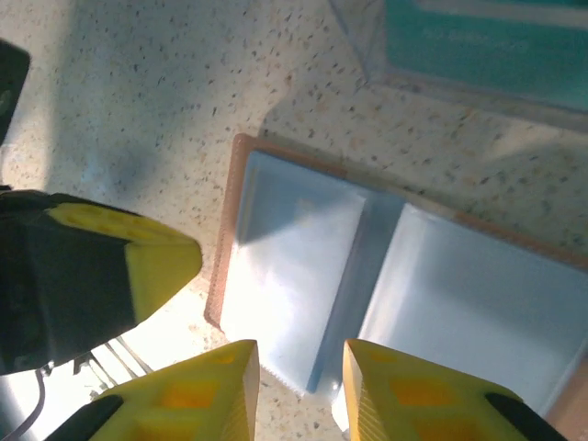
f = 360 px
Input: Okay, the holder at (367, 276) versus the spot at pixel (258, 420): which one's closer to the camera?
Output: the holder at (367, 276)
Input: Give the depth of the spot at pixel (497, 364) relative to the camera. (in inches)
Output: 4 in
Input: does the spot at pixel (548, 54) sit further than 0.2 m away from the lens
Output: no
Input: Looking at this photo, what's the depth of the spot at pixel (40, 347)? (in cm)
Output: 14 cm
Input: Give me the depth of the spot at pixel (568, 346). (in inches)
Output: 4 in
